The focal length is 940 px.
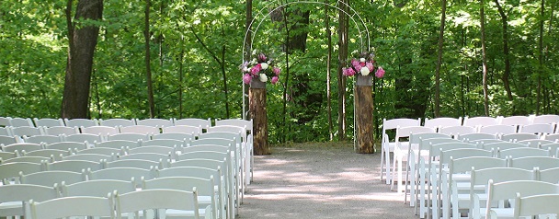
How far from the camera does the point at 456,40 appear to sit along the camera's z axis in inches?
951

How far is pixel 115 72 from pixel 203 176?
56.2ft

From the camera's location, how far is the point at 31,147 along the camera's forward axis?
437 inches

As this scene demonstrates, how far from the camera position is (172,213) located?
792 centimetres

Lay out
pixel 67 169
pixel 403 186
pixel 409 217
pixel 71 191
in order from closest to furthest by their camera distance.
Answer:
pixel 71 191 → pixel 67 169 → pixel 409 217 → pixel 403 186

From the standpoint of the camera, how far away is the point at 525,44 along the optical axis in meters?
23.1

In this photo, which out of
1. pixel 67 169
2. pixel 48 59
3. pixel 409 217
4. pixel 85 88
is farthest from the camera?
pixel 48 59

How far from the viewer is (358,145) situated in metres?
17.1

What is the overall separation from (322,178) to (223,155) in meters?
4.46

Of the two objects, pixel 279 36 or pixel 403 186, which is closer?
pixel 403 186

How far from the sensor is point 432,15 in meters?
21.9

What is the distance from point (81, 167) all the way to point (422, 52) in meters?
15.7

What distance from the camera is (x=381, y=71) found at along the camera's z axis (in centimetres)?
1675

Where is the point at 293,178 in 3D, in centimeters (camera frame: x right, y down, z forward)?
(21, 101, 1379)

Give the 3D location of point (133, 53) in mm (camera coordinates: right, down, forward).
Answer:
(-3731, -1422, 24712)

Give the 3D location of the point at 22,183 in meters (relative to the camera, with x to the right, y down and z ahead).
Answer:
(-1.95, 0.57, 7.33)

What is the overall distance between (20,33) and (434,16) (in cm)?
1058

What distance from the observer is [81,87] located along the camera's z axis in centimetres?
2039

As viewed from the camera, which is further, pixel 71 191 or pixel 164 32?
pixel 164 32

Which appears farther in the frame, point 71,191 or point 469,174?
point 469,174

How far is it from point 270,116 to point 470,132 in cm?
1129

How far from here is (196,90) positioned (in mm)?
24809

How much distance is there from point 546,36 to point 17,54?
1294cm
